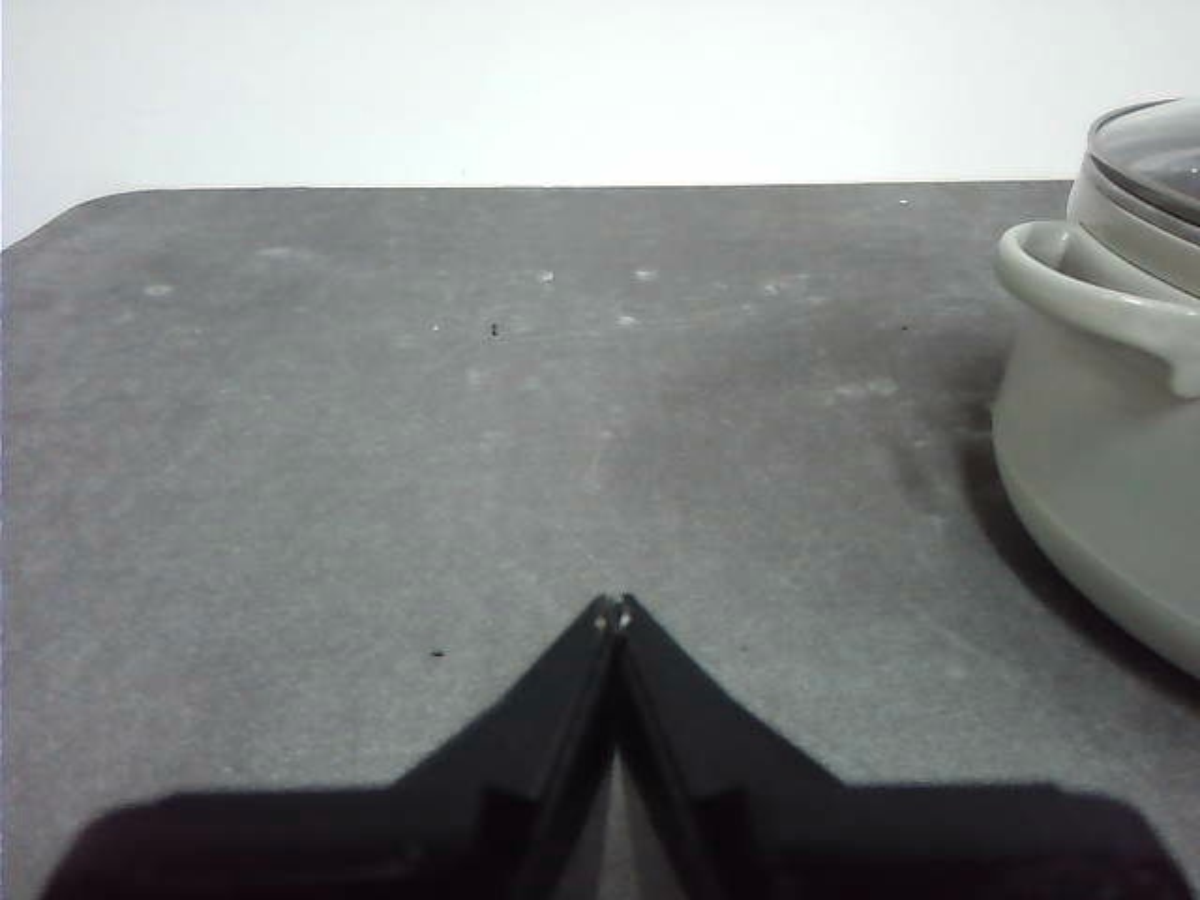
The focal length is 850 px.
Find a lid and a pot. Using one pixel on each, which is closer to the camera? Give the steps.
Lid: at (1144, 149), depth ~ 31.5 cm
Pot: at (1097, 407), depth ~ 25.8 cm
Compare the depths: 25.8 < 31.5
Closer: pot
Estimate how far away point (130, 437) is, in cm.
39.2
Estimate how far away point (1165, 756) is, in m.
0.250
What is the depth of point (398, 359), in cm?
45.9
